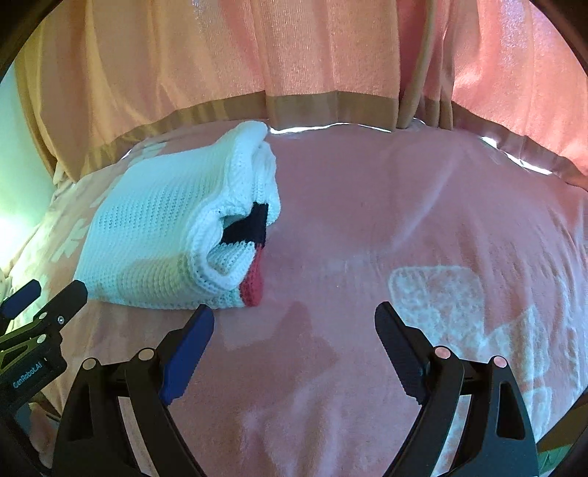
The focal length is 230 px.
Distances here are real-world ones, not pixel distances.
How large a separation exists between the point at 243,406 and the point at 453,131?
60.0cm

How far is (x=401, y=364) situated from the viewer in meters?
0.075

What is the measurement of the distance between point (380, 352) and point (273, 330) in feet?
0.242

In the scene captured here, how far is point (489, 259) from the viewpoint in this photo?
16.5cm

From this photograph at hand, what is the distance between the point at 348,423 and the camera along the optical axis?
4.01 inches

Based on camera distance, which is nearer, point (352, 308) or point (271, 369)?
point (271, 369)

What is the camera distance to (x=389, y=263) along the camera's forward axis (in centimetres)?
17.6

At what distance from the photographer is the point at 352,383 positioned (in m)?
0.119

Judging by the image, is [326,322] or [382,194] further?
[382,194]

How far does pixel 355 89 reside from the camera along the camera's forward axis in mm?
337

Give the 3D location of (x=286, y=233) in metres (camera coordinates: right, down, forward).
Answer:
(-0.008, -0.012, 0.205)

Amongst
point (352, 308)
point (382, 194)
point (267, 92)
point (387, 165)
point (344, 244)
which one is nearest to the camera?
point (352, 308)

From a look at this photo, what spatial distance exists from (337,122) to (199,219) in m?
0.386

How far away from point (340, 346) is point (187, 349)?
0.318 feet

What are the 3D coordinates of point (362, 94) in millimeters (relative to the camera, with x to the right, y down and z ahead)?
(127, -283, 342)

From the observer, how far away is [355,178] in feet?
0.863

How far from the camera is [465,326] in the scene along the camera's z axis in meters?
0.129
